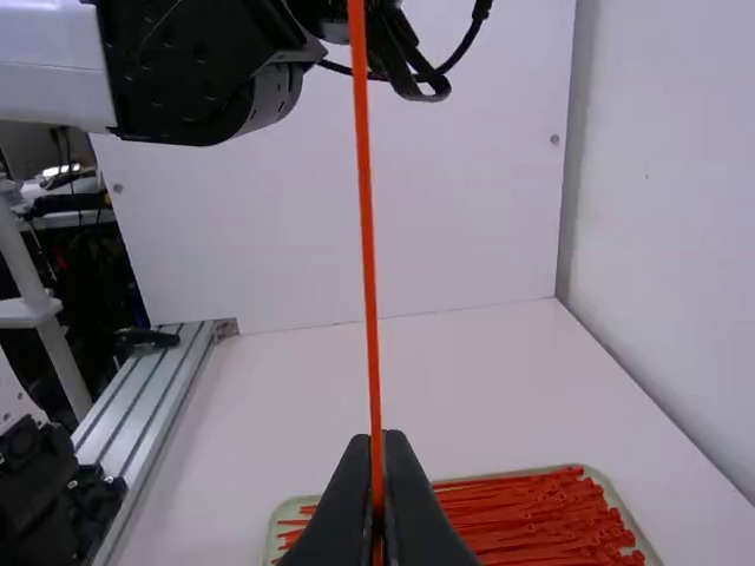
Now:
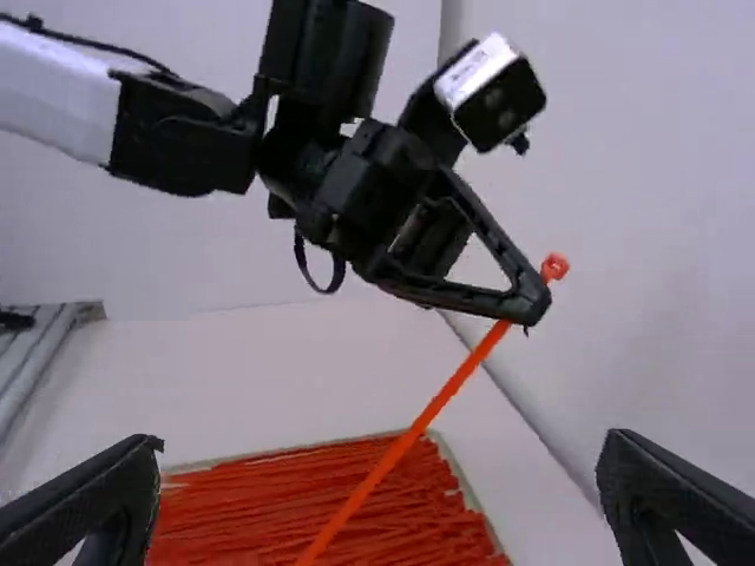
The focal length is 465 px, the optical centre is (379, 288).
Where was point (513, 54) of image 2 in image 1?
moved
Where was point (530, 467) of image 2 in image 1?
[728, 526]
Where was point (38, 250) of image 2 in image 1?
[180, 271]
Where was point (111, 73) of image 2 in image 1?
moved
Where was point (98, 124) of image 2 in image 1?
moved
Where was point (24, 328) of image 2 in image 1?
[170, 346]
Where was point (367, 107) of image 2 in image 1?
moved
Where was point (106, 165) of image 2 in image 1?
moved
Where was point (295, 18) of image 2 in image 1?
moved
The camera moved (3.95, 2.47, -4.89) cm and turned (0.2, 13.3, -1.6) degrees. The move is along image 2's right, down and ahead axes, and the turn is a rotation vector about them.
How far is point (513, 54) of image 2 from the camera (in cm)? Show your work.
Same point in image 1: it moved, so can't triangulate
Depth: about 20.4 cm
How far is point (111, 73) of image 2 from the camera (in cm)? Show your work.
Same point in image 1: it moved, so can't triangulate
Depth: about 24.2 cm
